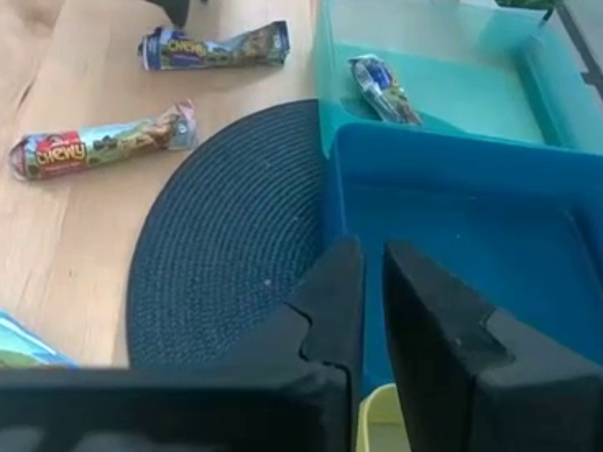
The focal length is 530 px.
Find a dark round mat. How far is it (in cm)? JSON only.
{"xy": [230, 242], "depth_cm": 39.2}
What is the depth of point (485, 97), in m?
0.578
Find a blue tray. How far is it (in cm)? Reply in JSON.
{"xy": [500, 230], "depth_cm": 46.8}
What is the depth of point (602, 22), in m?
2.831
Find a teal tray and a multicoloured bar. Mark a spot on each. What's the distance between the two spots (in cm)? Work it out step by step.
Teal tray: pixel (515, 101), depth ≈ 58.4 cm
Multicoloured bar: pixel (105, 147), depth ≈ 38.8 cm
Gap across the image ≈ 37.9 cm
Depth gap = 58.4 - 38.8 = 19.6 cm
Straight-line distance = √(gap across the image² + depth gap²) = √(37.9² + 19.6²) = 42.7 cm
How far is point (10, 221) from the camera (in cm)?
35.8
